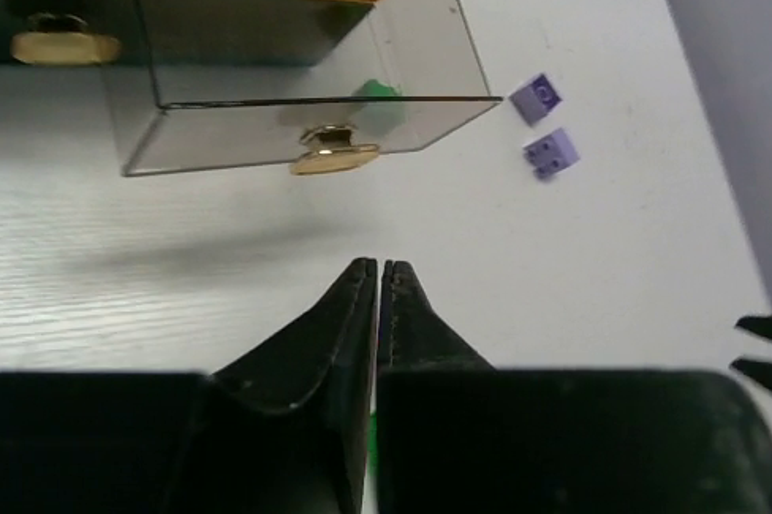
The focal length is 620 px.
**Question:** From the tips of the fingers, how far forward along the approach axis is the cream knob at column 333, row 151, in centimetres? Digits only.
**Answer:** 10.1

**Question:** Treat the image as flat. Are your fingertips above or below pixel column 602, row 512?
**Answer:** Above

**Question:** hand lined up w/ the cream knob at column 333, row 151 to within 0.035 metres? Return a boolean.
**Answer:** False

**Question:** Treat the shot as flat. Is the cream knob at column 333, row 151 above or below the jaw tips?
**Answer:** Above

